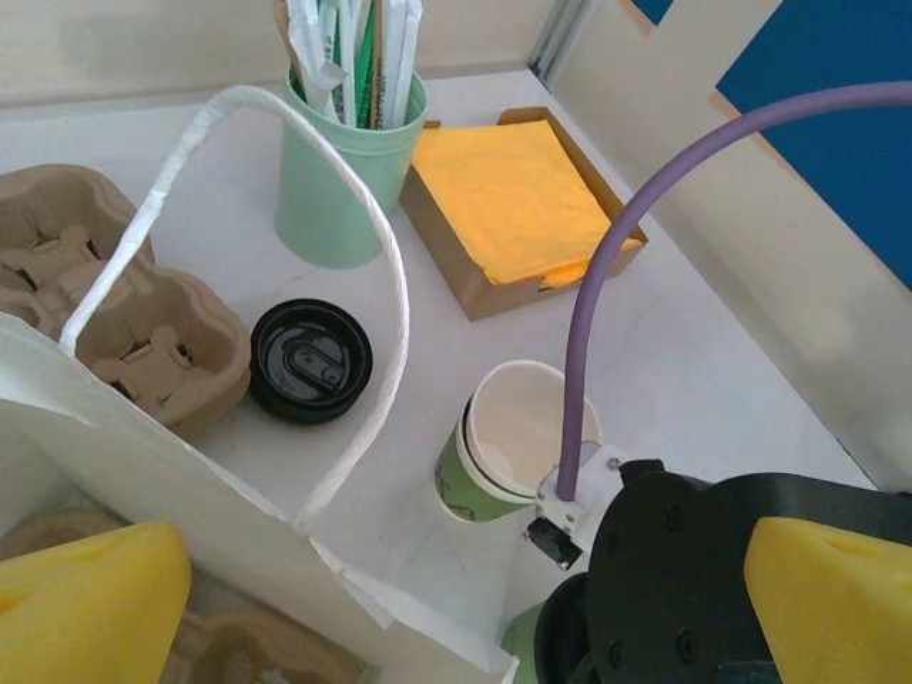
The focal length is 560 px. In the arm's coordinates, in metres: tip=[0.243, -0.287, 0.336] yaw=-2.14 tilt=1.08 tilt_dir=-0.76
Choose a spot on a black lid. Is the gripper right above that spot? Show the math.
Black lid: pixel (311, 356)
Going straight down, the gripper lands at: (306, 665)
Gap right in the picture ≈ -0.023 m
Gap up in the picture ≈ 0.204 m
Picture right, in the arm's axes = (cos(yaw), sin(yaw)) = (cos(-2.14), sin(-2.14)) = (-0.539, -0.842)
Picture up, in the arm's axes = (-sin(yaw), cos(yaw)) = (0.842, -0.539)
Move = gap right · picture right + gap up · picture up = -0.023 · (-0.539, -0.842) + 0.204 · (0.842, -0.539) = (0.184, -0.091) m
New position = tip + move = (0.243, -0.287) + (0.184, -0.091) = (0.427, -0.378) m
Distance to move = √(0.184² + (-0.091)²) = 0.205 m
Lined up (within 0.02 m)? 0.205 ≥ 0.02, so no
